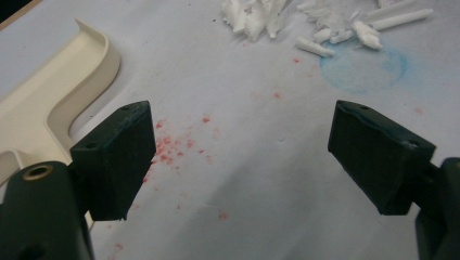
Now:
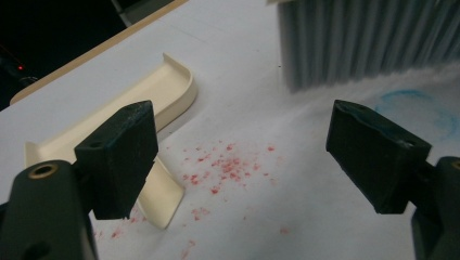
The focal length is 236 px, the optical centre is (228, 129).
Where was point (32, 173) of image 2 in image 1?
on the gripper
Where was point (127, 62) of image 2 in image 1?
[38, 35]
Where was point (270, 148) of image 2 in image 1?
[205, 120]
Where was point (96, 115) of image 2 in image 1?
[0, 106]
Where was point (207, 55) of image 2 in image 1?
[132, 17]
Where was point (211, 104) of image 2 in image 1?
[137, 75]
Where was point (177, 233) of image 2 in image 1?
[101, 237]
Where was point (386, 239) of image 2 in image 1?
[335, 209]
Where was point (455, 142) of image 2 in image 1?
[404, 85]
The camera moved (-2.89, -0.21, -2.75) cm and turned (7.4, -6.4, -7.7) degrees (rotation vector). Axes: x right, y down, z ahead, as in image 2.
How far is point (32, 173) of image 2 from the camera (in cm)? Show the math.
Match in image 1: it moves with the camera, so can't triangulate
Depth by eye ~ 6.7 cm
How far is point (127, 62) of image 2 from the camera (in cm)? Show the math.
Match in image 1: (38, 35)
Lens distortion: small
With the camera's turn undone = (38, 35) rotated by (-7.4, 6.4, 7.7) degrees = (95, 54)
Disparity in x = 95 - 127 = -32 px
Pixels from centre = 95 - 228 = -133 px
Depth = (focal length * move right - pixels from centre * move ahead) / disparity = (236 * (-2.89) - (-133) * (-2.75)) / (-32) = (-682.04 - 365.75) / (-32) = -1047.79 / (-32) = 32.7 cm
